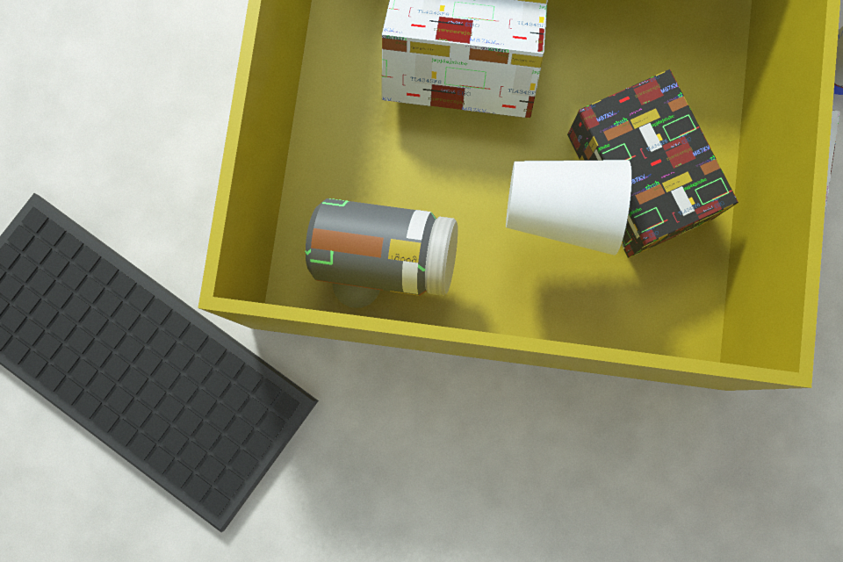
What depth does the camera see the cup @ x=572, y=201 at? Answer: 63.9 cm.
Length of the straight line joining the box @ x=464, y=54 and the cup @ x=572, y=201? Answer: 14.9 cm.
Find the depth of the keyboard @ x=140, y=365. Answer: 73.7 cm.
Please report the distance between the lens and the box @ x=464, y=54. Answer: 69.0 cm.
